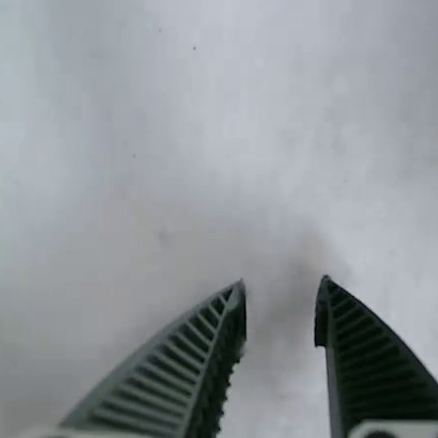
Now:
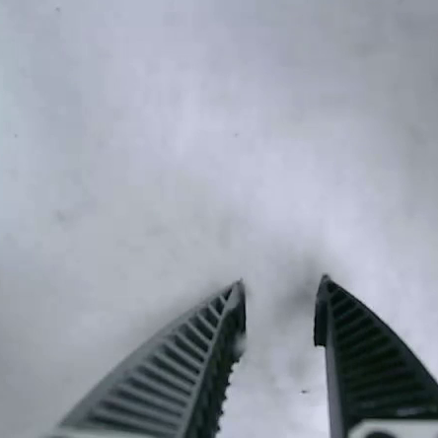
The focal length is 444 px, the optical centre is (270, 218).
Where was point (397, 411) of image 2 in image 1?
on the gripper
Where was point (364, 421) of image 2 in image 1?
on the gripper
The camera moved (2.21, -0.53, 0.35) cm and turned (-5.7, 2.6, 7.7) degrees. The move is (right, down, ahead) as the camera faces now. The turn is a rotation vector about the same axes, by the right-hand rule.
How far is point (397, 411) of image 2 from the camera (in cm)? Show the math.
In image 1: it moves with the camera, so can't triangulate
Estimated depth ≈ 8.7 cm
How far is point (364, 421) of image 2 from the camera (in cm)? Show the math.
In image 1: it moves with the camera, so can't triangulate
Estimated depth ≈ 8.4 cm
